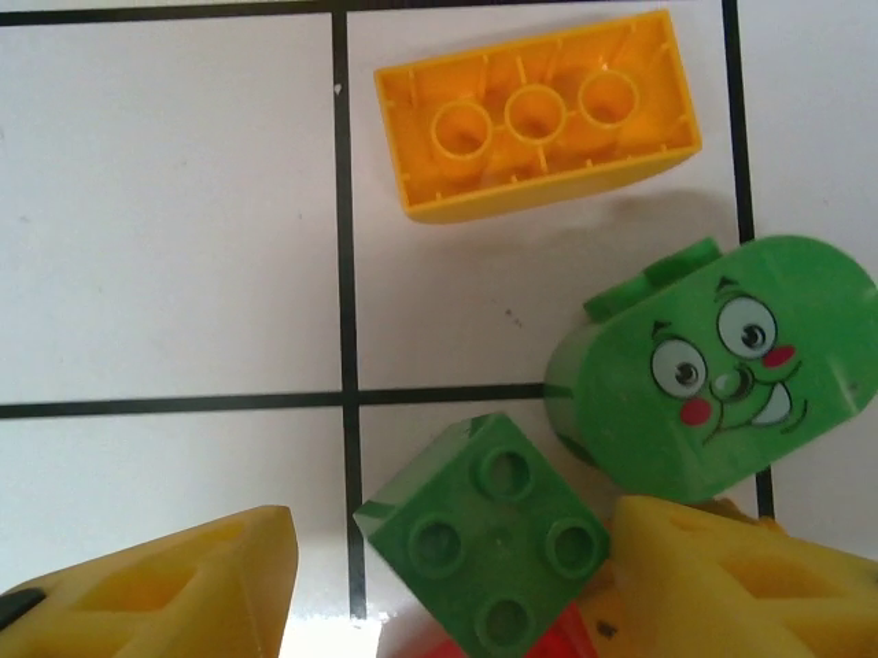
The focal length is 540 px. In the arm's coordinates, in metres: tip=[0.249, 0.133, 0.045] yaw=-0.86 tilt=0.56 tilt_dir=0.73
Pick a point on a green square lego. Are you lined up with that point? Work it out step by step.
Green square lego: at (482, 535)
Where the gripper would land: (450, 534)
Gap right in the image ~ 0.005 m
Gap up in the image ~ 0.001 m
Image right, in the arm's axes = (cos(yaw), sin(yaw)) = (cos(-0.86), sin(-0.86)) = (0.652, -0.758)
Image up, in the arm's axes = (-sin(yaw), cos(yaw)) = (0.758, 0.652)
Move = gap right * image right + gap up * image up = 0.005 * (0.652, -0.758) + 0.001 * (0.758, 0.652) = (0.004, -0.003) m
Goal = tip + move = (0.249, 0.133) + (0.004, -0.003) = (0.253, 0.130) m
Distance to move = sqrt(0.004**2 + (-0.003)**2) = 0.005 m
Lined up (within 0.02 m)? 0.005 < 0.02, so yes
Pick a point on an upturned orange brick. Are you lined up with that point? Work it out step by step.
Upturned orange brick: at (535, 117)
Where the gripper would land: (450, 534)
Gap right in the image ~ 0.020 m
Gap up in the image ~ 0.083 m
Image right, in the arm's axes = (cos(yaw), sin(yaw)) = (cos(-0.86), sin(-0.86)) = (0.652, -0.758)
Image up, in the arm's axes = (-sin(yaw), cos(yaw)) = (0.758, 0.652)
Move = gap right * image right + gap up * image up = 0.020 * (0.652, -0.758) + 0.083 * (0.758, 0.652) = (0.076, 0.039) m
Goal = tip + move = (0.249, 0.133) + (0.076, 0.039) = (0.325, 0.172) m
Distance to move = sqrt(0.076**2 + 0.039**2) = 0.085 m
Lined up (within 0.02 m)? 0.085 >= 0.02, so no
